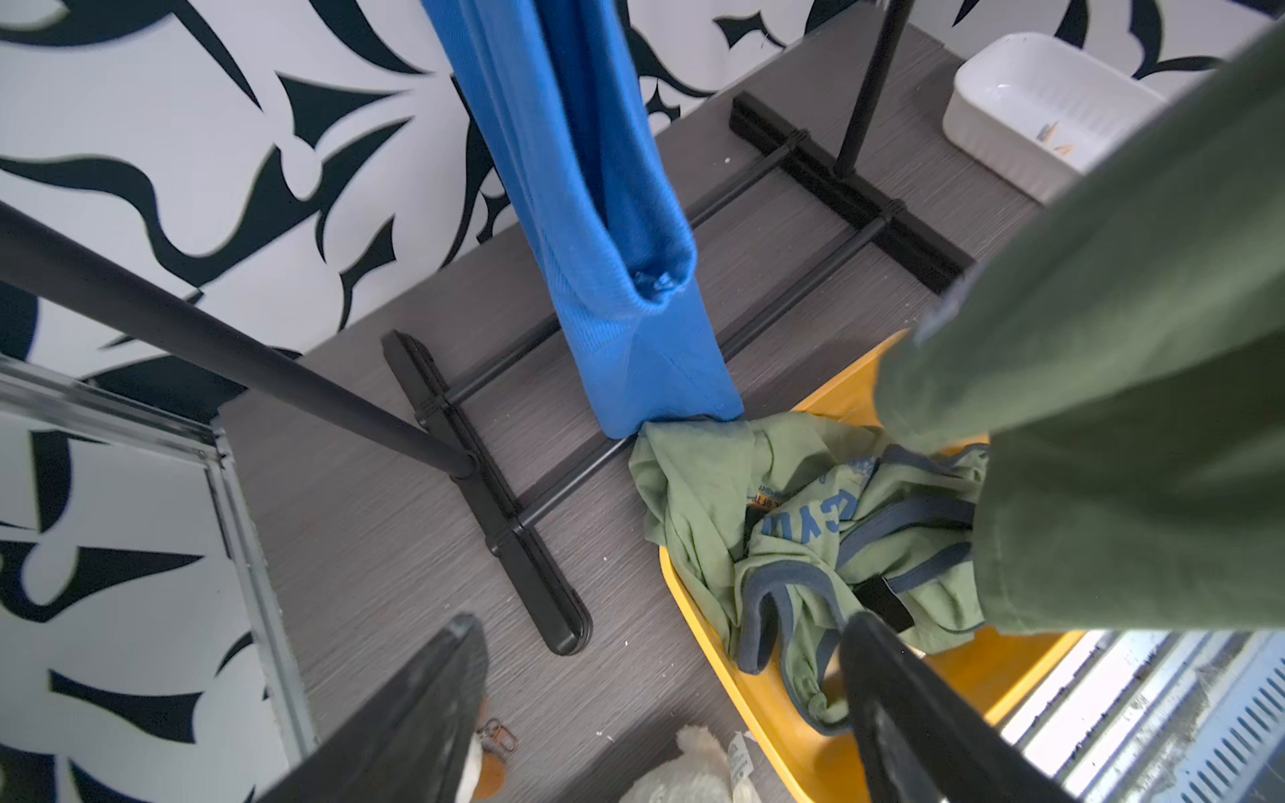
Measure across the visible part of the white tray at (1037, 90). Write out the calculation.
Actual size ≈ 18.1 cm
Opposite edges: (1001, 175), (1084, 53)
Size in the image = sqrt((1084 - 1001)^2 + (175 - 53)^2) = 148 px
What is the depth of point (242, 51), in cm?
36.5
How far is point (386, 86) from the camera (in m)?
0.44
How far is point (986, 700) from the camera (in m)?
0.33
